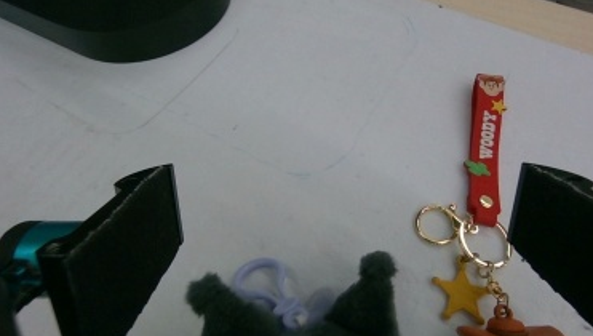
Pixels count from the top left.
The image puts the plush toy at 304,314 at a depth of six inches.
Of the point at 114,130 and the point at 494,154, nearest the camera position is the point at 494,154.
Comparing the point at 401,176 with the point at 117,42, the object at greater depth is the point at 117,42.
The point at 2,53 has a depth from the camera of eleven inches.
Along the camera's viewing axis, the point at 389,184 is eight inches out.
